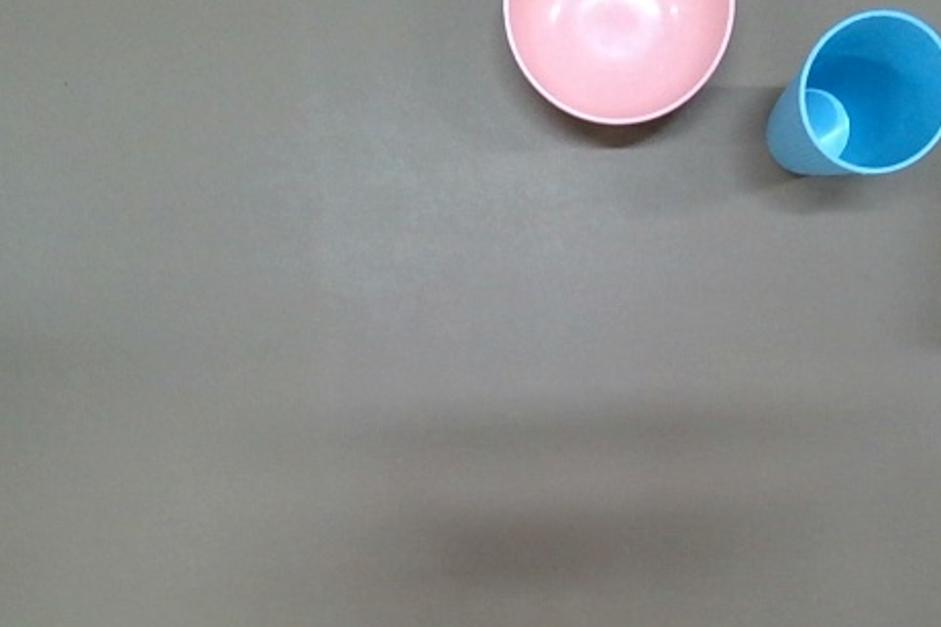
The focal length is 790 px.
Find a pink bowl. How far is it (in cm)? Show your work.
Location: (618, 9)
Endpoints: (504, 16), (734, 16)
Size in the image = 734 - 504 = 230 px
Real size ≈ 13.6 cm
Depth = focal length * real size / size in the image = 790 * 13.6 / 230 = 46.7 cm
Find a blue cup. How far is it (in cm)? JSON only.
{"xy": [866, 94], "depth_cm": 48.4}
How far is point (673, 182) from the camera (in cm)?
52.3
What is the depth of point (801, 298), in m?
0.53
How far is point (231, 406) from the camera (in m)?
0.55
